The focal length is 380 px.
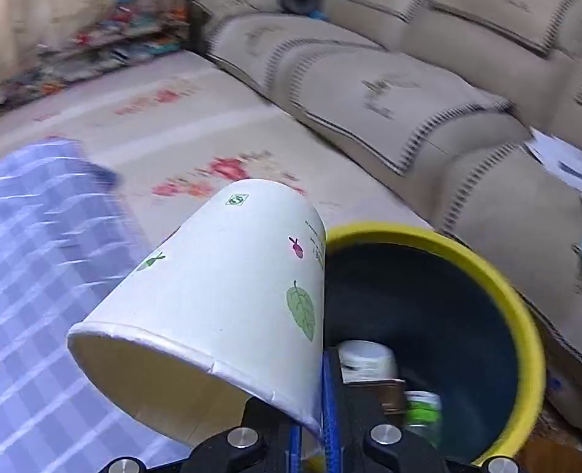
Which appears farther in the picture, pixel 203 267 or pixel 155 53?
pixel 155 53

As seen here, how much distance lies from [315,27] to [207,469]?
5.848ft

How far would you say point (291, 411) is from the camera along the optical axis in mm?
79

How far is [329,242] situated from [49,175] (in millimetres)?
255

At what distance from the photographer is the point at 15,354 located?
0.17 m

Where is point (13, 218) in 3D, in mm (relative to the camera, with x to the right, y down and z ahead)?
(-225, -21, 246)

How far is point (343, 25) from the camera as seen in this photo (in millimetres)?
1707

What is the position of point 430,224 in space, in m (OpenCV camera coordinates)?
(0.393, -0.039, 1.017)

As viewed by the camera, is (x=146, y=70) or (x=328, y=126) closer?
(x=328, y=126)

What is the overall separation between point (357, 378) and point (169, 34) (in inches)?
92.74

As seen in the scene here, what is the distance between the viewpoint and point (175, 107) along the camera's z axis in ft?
4.99

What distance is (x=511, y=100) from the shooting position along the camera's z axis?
1.12 m

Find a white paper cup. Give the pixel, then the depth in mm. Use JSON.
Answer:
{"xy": [218, 310], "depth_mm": 93}

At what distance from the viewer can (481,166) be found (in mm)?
835

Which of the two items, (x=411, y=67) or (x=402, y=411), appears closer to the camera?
(x=402, y=411)

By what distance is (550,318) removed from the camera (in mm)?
692

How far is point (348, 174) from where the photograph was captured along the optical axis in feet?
3.90

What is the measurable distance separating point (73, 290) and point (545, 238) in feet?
2.80
